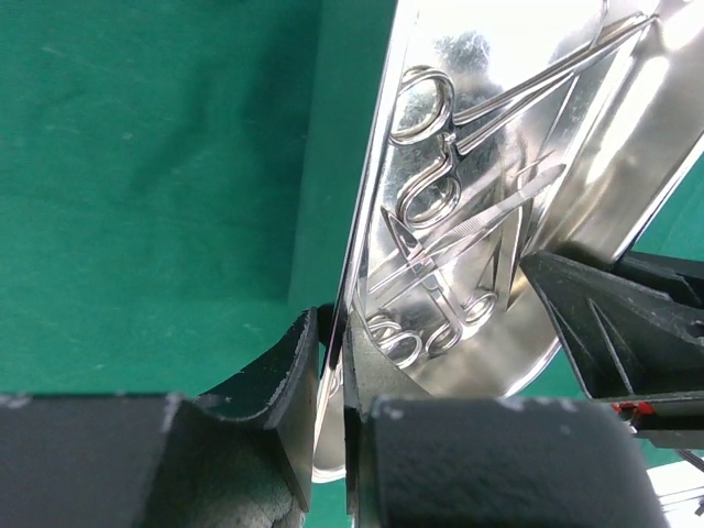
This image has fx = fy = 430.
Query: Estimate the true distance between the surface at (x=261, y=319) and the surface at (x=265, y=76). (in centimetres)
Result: Approximately 13.7 centimetres
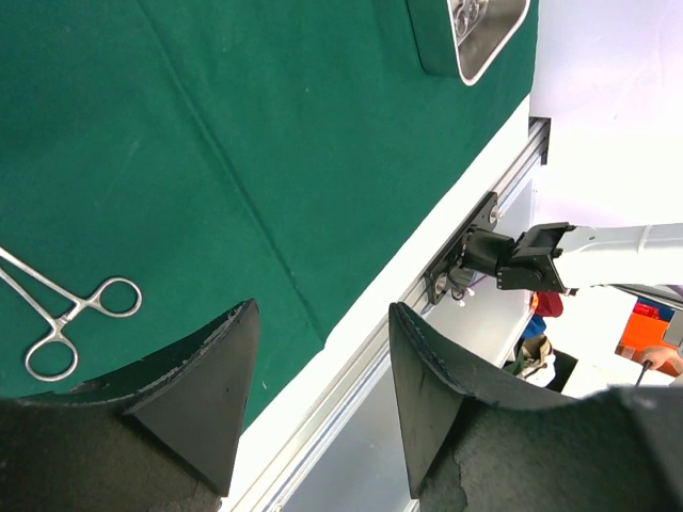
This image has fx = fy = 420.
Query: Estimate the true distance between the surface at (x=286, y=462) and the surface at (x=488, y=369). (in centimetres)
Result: Approximately 41.5 centimetres
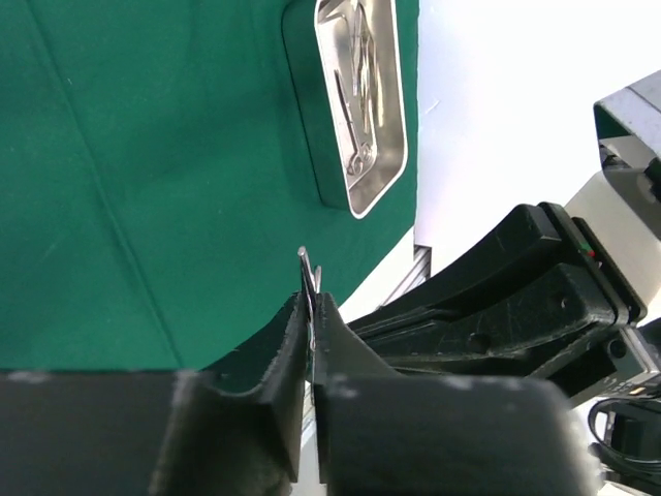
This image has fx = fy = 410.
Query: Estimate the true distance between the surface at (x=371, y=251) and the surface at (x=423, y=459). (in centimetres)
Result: Approximately 59.6 centimetres
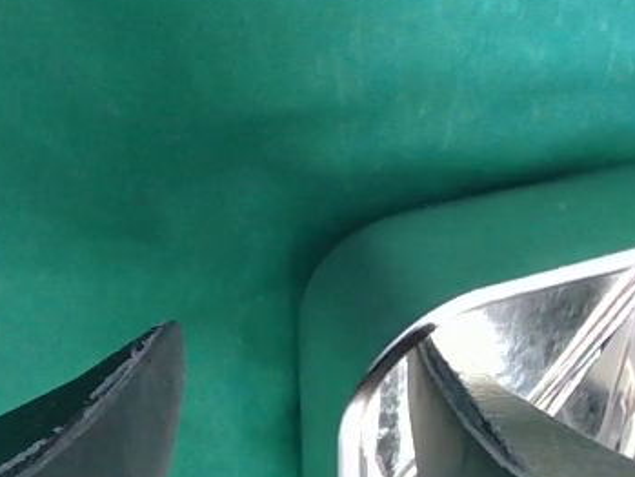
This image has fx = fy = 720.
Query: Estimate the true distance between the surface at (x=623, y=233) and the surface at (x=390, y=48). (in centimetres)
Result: Approximately 6.8 centimetres
